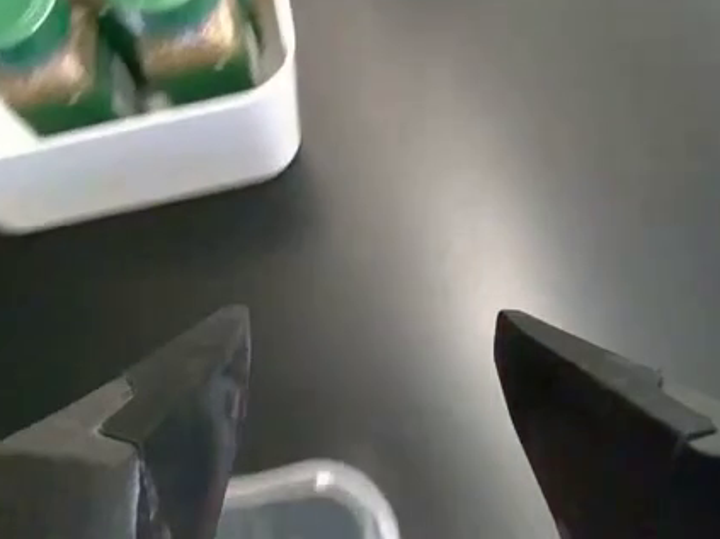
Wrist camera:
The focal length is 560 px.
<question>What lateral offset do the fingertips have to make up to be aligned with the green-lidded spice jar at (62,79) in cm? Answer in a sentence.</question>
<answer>The lateral offset of the green-lidded spice jar at (62,79) from the gripper fingertips is 11.9 cm to the left.</answer>
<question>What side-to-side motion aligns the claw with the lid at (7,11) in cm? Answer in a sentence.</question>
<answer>The side offset from the fingertips to the lid at (7,11) works out to 13.3 cm to the left.</answer>
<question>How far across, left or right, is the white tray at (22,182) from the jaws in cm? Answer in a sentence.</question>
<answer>Taken left-right from the claw, the white tray at (22,182) is located 14.9 cm to the left.</answer>
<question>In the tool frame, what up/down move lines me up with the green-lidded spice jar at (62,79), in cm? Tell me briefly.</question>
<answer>The gripper should go 3.6 cm up.</answer>
